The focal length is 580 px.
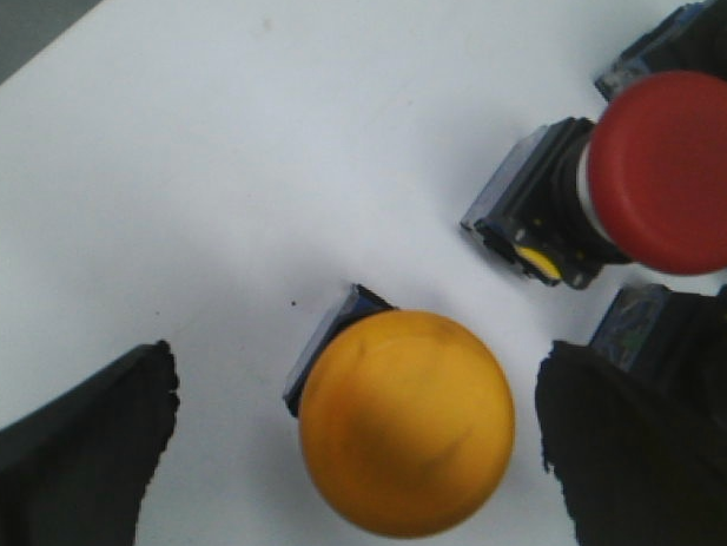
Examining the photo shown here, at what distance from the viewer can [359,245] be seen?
17.4 cm

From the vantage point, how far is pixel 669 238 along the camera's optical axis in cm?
10.6

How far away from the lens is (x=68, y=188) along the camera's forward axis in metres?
0.162

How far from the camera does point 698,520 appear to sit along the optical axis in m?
0.070

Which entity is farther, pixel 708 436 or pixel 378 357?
pixel 378 357

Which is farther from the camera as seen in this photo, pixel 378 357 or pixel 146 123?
pixel 146 123

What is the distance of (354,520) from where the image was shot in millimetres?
101

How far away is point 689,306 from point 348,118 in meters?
0.107

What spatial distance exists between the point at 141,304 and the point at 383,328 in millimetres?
92

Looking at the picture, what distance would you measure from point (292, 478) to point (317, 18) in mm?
136

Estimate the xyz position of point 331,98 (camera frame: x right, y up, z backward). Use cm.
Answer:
(-1.0, 5.3, -17.3)

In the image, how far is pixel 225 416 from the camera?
16.8cm

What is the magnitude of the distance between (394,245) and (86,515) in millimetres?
113

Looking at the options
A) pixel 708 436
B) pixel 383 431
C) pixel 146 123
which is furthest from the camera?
pixel 146 123

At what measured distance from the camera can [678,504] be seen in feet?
0.242

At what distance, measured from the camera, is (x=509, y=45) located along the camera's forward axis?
0.595ft

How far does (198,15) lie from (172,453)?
0.413ft

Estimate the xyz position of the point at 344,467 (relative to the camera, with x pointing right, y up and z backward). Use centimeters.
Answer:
(-0.3, -3.2, -9.8)

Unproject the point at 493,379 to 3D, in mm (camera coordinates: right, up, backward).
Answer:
(23, -18, -102)

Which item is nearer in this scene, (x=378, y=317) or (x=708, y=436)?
(x=708, y=436)

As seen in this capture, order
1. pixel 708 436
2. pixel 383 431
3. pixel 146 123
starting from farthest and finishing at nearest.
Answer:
pixel 146 123, pixel 383 431, pixel 708 436

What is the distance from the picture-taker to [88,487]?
0.082 m

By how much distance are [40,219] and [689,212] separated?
15.9 cm
